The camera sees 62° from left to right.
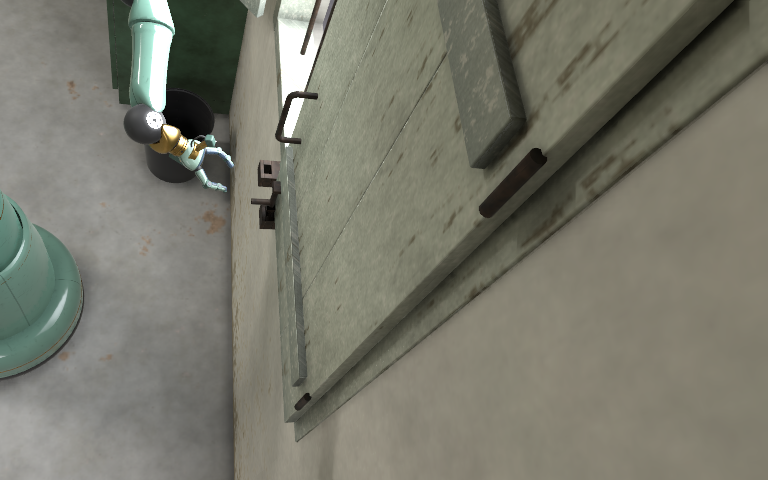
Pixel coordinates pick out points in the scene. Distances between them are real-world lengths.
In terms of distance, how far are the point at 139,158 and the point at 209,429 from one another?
1.00 m

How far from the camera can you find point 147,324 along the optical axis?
2.07m

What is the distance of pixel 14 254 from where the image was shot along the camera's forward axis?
61.36 inches

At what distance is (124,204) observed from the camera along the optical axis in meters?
2.22

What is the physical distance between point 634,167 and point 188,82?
2.21 meters

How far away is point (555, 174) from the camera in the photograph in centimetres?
41.3

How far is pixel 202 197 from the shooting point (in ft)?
7.64

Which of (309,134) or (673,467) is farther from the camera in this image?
(309,134)

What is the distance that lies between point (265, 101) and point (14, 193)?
1.06 m

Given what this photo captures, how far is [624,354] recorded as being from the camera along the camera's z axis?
352mm

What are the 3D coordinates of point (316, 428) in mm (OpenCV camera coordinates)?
(-106, 296, 1002)

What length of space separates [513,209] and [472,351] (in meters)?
0.14

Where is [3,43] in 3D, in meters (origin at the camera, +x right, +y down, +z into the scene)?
(-1.395, -0.721, 2.343)

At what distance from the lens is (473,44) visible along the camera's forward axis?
0.45m

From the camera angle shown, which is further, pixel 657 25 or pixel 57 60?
pixel 57 60

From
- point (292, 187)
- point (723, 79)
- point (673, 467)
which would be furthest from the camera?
point (292, 187)

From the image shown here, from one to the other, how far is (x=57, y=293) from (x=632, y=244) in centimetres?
185.8

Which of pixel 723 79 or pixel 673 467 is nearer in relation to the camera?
pixel 723 79

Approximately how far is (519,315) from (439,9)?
0.25 meters

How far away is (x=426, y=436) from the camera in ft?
1.97

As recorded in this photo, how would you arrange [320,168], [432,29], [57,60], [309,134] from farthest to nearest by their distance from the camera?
[57,60] → [309,134] → [320,168] → [432,29]

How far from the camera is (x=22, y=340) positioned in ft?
5.81

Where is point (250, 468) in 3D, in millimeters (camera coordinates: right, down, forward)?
(-343, 587, 1641)
